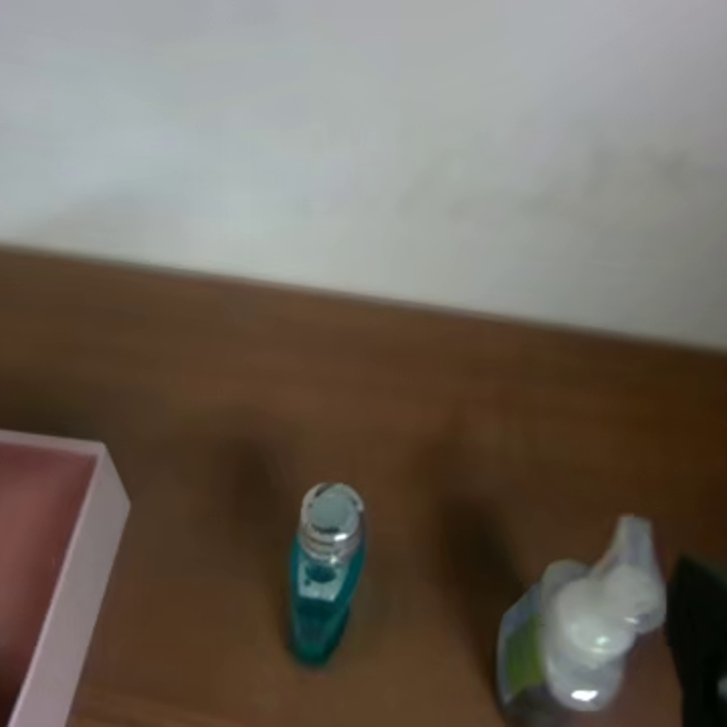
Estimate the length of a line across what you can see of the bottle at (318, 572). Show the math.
Physical size ~ 3.6 cm
Edges: (291, 567), (357, 580)
Apparent size = sqrt((357 - 291)**2 + (580 - 567)**2) = 67 px
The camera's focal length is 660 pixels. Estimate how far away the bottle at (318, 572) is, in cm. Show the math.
Depth = focal length * physical size / apparent size = 660 * 3.6 / 67 = 35.5 cm
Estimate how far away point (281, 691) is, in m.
0.429
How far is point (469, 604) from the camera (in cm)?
46.7
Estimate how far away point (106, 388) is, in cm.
57.0
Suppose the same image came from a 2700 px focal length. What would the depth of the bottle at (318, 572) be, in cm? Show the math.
Depth = focal length * physical size / apparent size = 2700 * 3.6 / 67 = 145.1 cm
